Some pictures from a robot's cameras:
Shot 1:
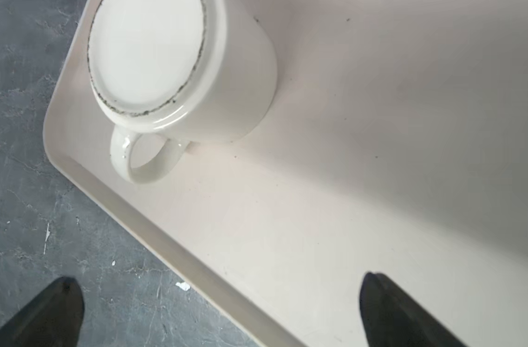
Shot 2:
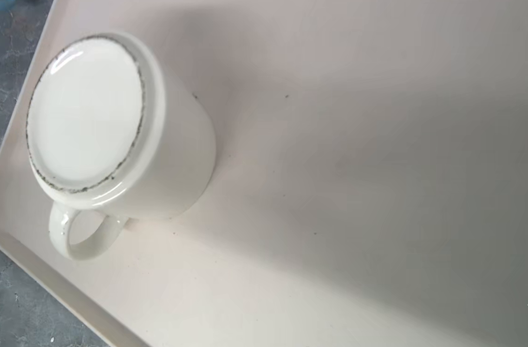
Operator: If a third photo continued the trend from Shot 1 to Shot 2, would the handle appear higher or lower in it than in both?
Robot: Lower.
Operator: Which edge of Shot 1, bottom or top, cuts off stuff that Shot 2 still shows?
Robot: Top.
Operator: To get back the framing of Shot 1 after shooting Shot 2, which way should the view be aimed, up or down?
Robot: Down.
